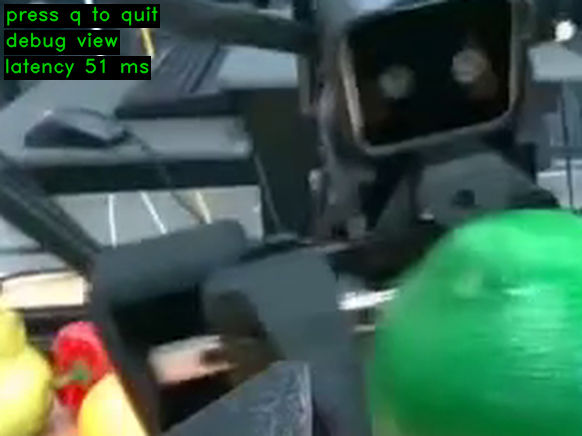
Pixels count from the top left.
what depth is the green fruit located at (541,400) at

That's 12.8 centimetres.

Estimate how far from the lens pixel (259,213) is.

Somewhere near 99.4 centimetres.

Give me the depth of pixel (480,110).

I'd estimate 21.2 centimetres.

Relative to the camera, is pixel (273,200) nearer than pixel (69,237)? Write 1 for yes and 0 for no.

0

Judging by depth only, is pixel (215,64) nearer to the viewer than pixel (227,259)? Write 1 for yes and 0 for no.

0

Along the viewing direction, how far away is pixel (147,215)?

Around 96.8 centimetres.

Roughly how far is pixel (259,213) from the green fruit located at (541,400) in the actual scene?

That's roughly 87.0 centimetres.

